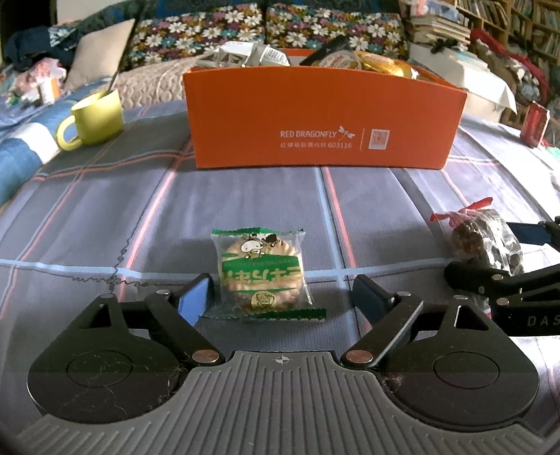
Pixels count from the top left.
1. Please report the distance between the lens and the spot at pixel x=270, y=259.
Looks like 15.3 cm.
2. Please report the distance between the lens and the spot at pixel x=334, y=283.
Looks like 16.5 cm.
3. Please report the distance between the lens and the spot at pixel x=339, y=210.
Looks like 21.7 cm.
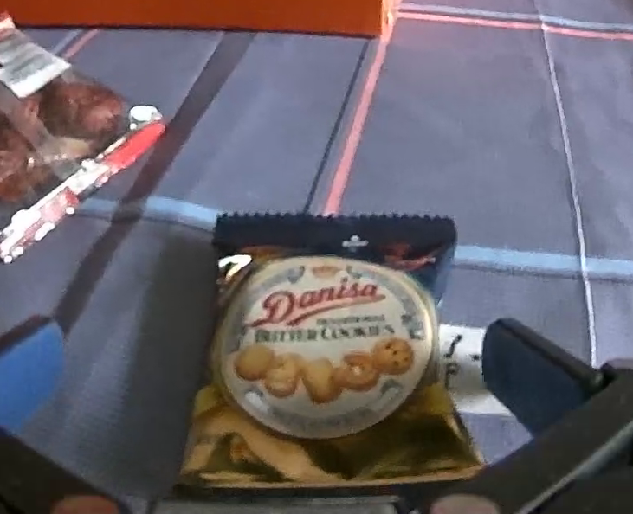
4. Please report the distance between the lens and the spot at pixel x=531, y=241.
Looks like 19.3 cm.
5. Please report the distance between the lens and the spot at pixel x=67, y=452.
Looks like 14.6 cm.
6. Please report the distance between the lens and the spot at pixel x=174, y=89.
Looks like 26.3 cm.
